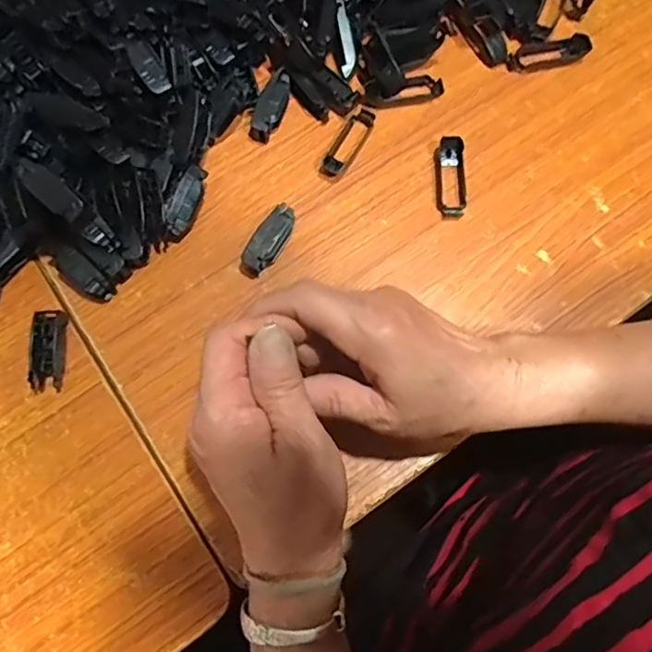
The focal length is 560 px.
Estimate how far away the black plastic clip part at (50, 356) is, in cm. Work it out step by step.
Edge pixels: (48, 310), (43, 391)
Actual size ≈ 5.1 cm
Size in pixels = sqrt((48 - 43)^2 + (391 - 310)^2) = 81 px
Depth = focal length * actual size / size in pixels = 560 * 5.1 / 81 = 35.3 cm
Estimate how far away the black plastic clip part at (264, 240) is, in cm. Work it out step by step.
Edge pixels: (290, 207), (246, 274)
Actual size ≈ 5.3 cm
Size in pixels = sqrt((290 - 246)^2 + (274 - 207)^2) = 80 px
Depth = focal length * actual size / size in pixels = 560 * 5.3 / 80 = 37.1 cm
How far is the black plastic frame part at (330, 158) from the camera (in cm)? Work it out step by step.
Edge pixels: (368, 110), (325, 176)
Actual size ≈ 5.6 cm
Size in pixels = sqrt((368 - 325)^2 + (176 - 110)^2) = 79 px
Depth = focal length * actual size / size in pixels = 560 * 5.6 / 79 = 39.7 cm
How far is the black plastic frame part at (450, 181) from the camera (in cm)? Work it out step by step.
Edge pixels: (448, 136), (452, 218)
Actual size ≈ 5.7 cm
Size in pixels = sqrt((452 - 448)^2 + (218 - 136)^2) = 82 px
Depth = focal length * actual size / size in pixels = 560 * 5.7 / 82 = 38.9 cm
